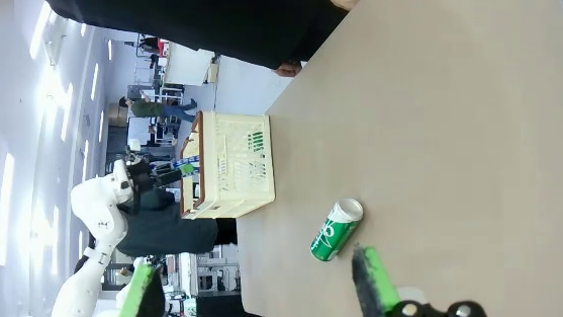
The straight-line distance between the basket located at <231, 144> and the can located at <346, 215> is 46.7 centimetres.
The real-world width of the can located at <346, 215> is close to 5.1 centimetres.
Of the can located at <346, 215> and the basket located at <231, 144>, the camera is farther from the basket.
